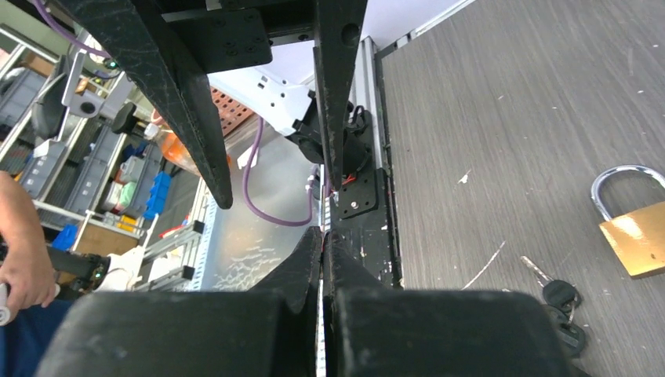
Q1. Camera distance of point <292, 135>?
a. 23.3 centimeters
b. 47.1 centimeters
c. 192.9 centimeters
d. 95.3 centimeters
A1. b. 47.1 centimeters

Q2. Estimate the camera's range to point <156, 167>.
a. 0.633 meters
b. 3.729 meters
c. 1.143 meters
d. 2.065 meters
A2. b. 3.729 meters

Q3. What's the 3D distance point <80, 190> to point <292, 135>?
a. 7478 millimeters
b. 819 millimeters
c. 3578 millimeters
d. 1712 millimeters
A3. c. 3578 millimeters

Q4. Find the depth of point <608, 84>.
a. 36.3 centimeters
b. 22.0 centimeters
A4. a. 36.3 centimeters

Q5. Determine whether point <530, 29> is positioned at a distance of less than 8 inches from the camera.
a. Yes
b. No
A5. b. No

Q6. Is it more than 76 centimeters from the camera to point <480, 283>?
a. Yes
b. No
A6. b. No

